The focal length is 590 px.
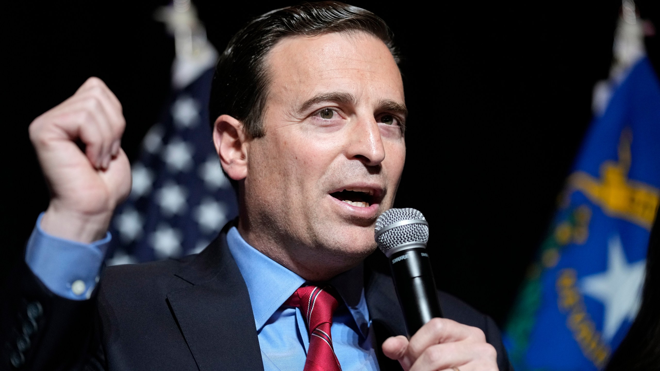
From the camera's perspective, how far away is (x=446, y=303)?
2006 millimetres

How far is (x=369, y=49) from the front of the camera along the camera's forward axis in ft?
6.02

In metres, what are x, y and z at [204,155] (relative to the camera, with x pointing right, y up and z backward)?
(-0.65, 0.15, -3.04)

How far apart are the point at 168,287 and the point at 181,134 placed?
152cm

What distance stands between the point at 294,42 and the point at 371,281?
807 mm

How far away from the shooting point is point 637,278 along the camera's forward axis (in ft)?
10.0

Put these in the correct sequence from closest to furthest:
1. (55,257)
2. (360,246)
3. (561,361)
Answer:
(55,257), (360,246), (561,361)

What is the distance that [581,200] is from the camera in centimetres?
322

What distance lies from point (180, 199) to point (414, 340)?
2.07 meters

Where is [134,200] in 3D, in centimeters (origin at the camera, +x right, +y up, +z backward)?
(-99, -8, -297)

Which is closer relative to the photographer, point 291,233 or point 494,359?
point 494,359

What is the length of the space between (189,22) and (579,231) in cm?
232

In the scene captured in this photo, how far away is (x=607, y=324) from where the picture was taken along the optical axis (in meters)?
3.00

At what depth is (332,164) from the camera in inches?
63.4

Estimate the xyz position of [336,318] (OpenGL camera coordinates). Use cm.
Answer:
(2, -39, -174)

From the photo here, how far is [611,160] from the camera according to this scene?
3312 mm

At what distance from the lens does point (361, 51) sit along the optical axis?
1.81 meters

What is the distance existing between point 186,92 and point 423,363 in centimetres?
231

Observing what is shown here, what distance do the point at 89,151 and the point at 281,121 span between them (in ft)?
2.20

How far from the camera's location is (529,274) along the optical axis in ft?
10.7

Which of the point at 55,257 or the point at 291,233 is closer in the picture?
the point at 55,257

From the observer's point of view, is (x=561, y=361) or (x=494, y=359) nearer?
(x=494, y=359)

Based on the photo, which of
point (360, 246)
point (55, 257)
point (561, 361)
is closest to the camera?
point (55, 257)
